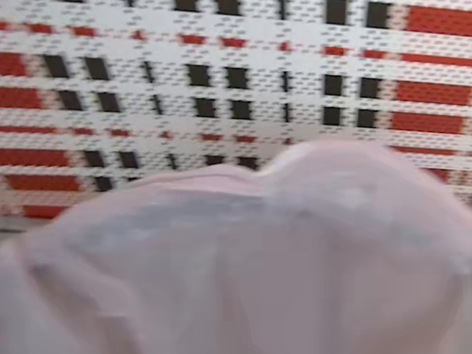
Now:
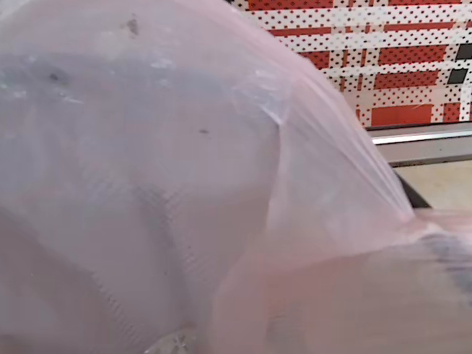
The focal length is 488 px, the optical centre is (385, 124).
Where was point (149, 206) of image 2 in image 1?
[341, 313]
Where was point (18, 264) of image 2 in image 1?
[238, 341]
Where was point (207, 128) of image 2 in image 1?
[411, 266]
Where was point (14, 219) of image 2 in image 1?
[249, 308]
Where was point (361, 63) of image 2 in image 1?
out of view
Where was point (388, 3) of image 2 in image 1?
out of view
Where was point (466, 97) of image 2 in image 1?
out of view
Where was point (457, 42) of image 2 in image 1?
out of view
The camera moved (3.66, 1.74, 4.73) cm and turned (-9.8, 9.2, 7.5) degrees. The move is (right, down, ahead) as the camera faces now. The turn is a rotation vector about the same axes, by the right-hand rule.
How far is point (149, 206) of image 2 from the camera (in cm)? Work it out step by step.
Match in image 1: (341, 313)
Lens distortion: small, but non-square pixels can throw off triangulation
Estimated depth ~ 17.0 cm
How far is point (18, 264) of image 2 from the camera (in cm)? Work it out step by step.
Match in image 1: (238, 341)
Lens distortion: small, but non-square pixels can throw off triangulation
Estimated depth ~ 16.6 cm
